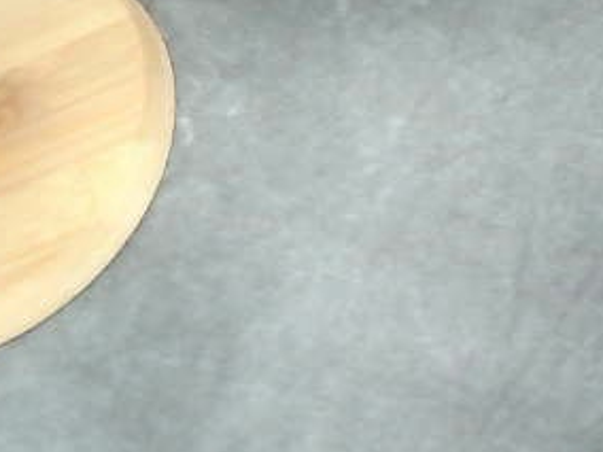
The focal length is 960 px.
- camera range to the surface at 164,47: 30.8 cm.
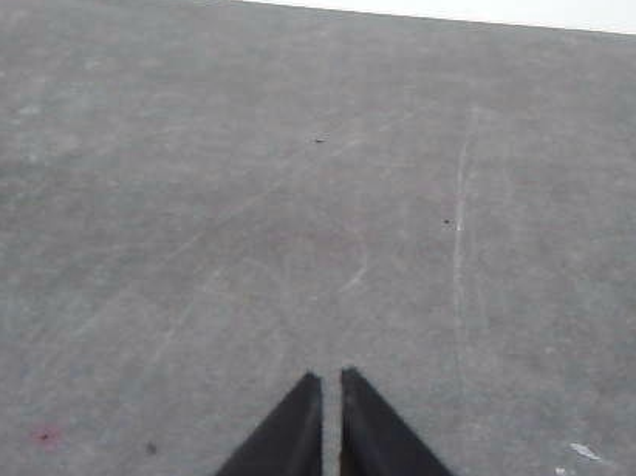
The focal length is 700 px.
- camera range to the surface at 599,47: 66.1 cm.
